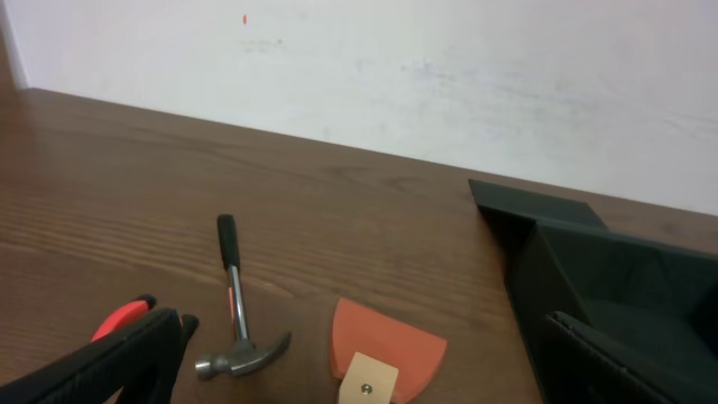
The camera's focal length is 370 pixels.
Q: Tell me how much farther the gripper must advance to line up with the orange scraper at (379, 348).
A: Approximately 12.9 cm
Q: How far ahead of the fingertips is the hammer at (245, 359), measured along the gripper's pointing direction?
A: Approximately 10.4 cm
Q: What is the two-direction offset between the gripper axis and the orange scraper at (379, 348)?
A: Right by 1.4 cm, down by 14.9 cm
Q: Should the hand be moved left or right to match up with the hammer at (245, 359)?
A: Left
